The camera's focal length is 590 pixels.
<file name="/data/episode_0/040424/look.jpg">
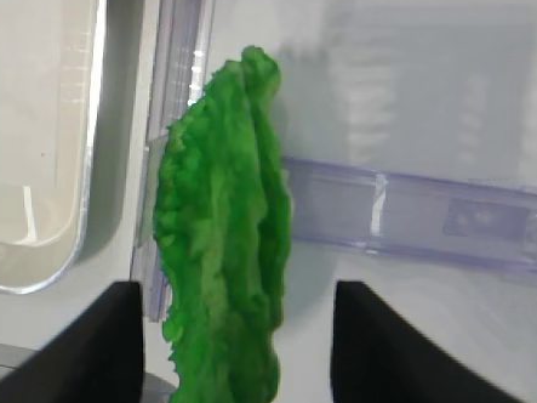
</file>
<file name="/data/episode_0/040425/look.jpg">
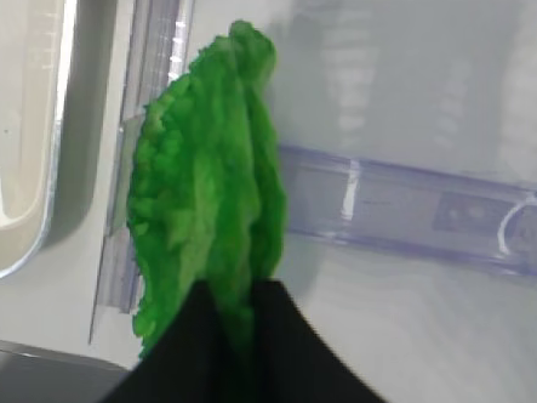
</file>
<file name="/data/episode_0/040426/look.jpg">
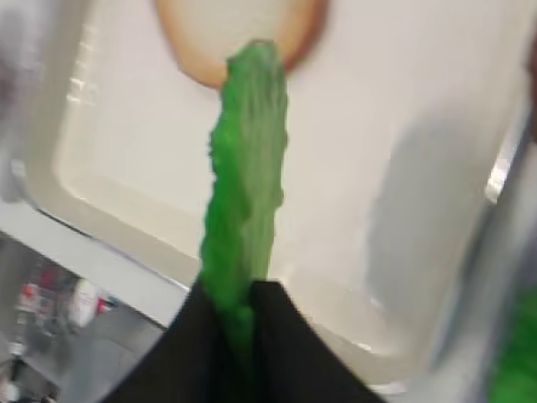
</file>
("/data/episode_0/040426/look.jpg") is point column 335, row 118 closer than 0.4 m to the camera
Yes

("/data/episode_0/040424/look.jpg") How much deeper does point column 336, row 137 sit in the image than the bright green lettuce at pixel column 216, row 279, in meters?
0.073 m

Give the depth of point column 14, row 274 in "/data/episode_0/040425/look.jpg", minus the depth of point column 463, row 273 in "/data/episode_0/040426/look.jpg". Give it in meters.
-0.061 m

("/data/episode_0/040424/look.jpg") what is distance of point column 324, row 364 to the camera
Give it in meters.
0.263 m

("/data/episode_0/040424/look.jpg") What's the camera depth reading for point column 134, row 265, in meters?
0.249 m

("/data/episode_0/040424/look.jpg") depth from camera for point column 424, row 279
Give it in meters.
0.248 m

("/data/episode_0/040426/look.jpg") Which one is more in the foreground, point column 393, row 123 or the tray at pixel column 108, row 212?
Point column 393, row 123

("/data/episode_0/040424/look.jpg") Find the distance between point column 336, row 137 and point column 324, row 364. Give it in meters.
0.101 m

